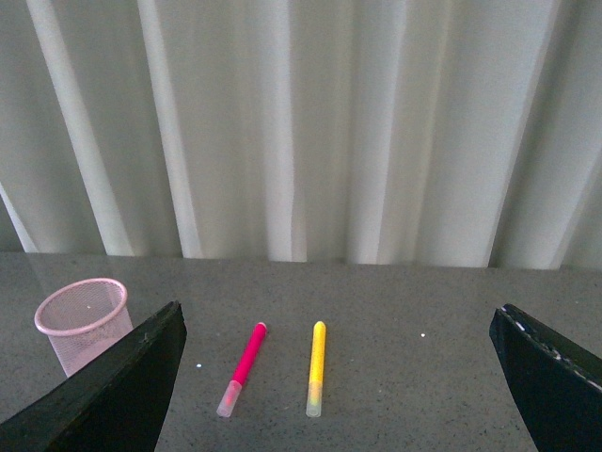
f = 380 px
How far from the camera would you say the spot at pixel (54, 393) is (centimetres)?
approximately 6.7 cm

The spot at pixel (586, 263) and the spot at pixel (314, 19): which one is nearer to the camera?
the spot at pixel (314, 19)

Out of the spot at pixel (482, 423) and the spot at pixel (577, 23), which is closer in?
the spot at pixel (482, 423)

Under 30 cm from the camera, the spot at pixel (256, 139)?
no

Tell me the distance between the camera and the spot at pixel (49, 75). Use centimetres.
approximately 56.0 cm

